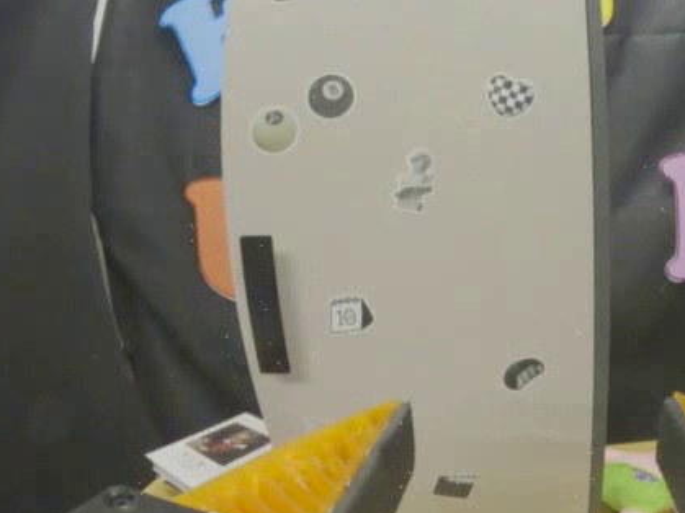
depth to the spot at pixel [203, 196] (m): 1.33
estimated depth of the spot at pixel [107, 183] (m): 1.37
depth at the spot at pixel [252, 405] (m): 1.36
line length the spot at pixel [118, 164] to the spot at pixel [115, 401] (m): 0.72
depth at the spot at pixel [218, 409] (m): 1.39
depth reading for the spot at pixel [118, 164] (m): 1.37
